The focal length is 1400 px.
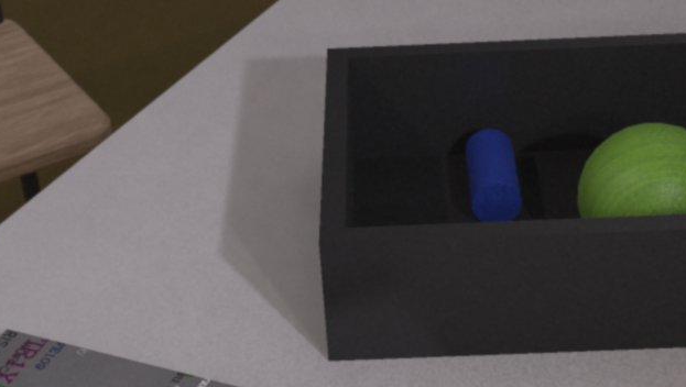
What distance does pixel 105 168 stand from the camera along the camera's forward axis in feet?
2.902

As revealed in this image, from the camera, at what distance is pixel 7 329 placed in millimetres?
735

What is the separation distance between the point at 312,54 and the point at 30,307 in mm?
315

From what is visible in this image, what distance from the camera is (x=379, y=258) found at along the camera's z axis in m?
0.682

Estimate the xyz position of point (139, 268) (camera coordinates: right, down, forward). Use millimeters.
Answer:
(-116, 43, 795)

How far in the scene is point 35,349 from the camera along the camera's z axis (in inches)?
28.35

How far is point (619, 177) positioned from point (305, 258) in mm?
186

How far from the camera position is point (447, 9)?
1.042 metres

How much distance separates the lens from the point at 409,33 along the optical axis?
3.325ft

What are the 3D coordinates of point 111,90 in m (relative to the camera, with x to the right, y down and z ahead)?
(-0.476, -0.212, 2.885)

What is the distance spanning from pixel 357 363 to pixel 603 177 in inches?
6.32

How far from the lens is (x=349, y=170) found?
0.781 m

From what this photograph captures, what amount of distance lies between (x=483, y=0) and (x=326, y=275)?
0.424 meters

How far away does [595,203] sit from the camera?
28.74 inches

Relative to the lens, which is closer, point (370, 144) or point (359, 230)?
point (359, 230)

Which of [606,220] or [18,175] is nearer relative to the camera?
[606,220]
